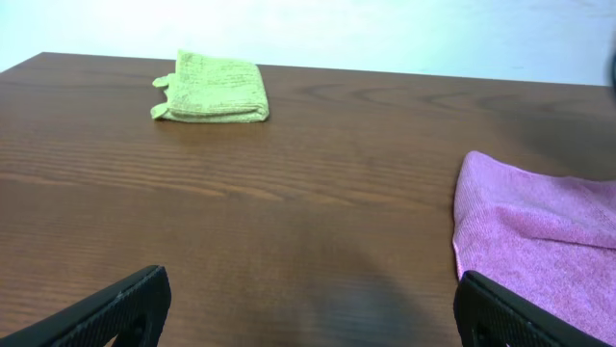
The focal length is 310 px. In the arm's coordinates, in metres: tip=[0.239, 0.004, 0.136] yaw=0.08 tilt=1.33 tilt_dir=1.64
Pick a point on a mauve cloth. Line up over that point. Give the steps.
Mauve cloth: at (535, 232)
Spot straight below the gripper: below the picture
Error right in the picture ≈ 0.227 m
Error up in the picture ≈ 0.146 m
Picture right, in the arm's axes = (cos(yaw), sin(yaw)) = (cos(0.08), sin(0.08)) = (0.997, 0.080)
Picture up, in the arm's axes = (-sin(yaw), cos(yaw)) = (-0.080, 0.997)
Move = error right * picture right + error up * picture up = 0.227 * (0.997, 0.080) + 0.146 * (-0.080, 0.997) = (0.215, 0.164) m
Goal = tip + move = (0.239, 0.004) + (0.215, 0.164) = (0.454, 0.168) m
Distance to move = sqrt(0.215^2 + 0.164^2) = 0.270 m
Lined up to begin with (within 0.02 m)? 0.270 >= 0.02, so no
